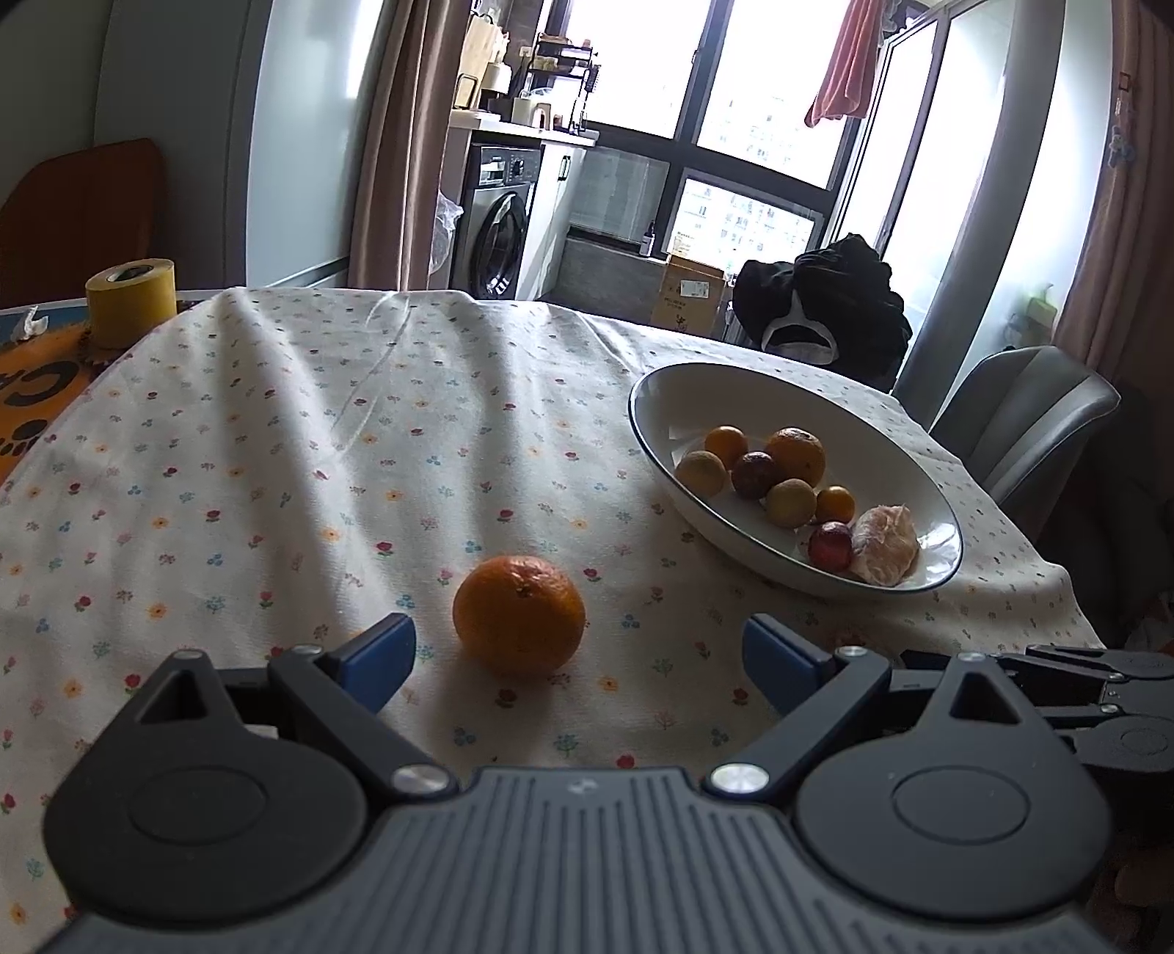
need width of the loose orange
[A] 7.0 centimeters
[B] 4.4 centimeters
B
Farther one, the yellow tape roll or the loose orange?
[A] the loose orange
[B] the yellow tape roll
B
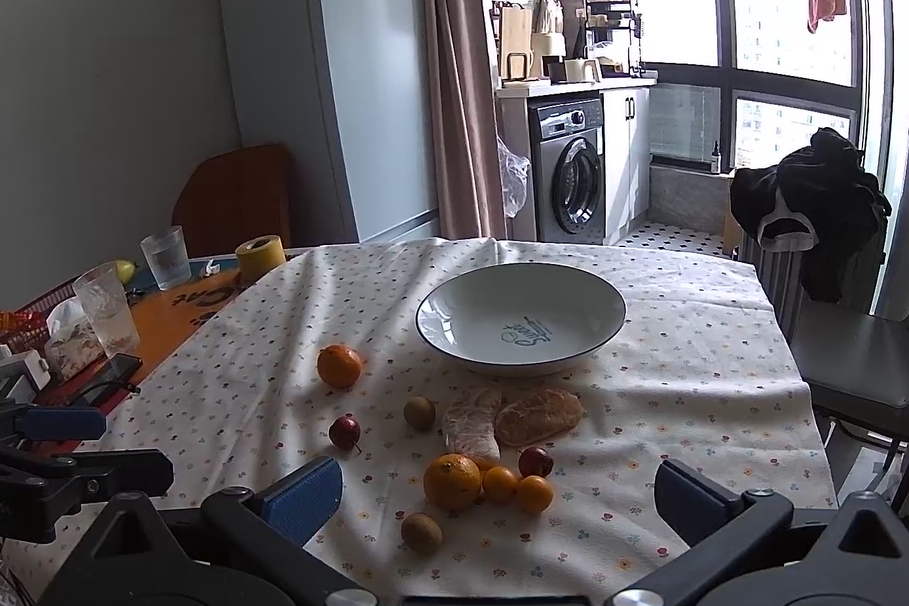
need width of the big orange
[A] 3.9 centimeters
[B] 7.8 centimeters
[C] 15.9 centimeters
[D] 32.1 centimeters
A
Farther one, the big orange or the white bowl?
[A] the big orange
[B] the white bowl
B
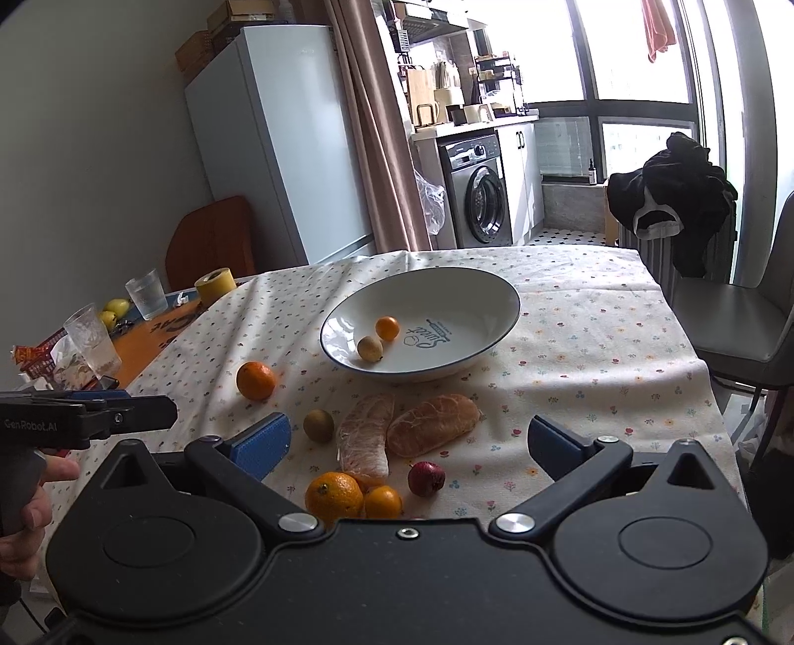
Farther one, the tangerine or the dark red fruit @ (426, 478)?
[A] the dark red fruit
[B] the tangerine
B
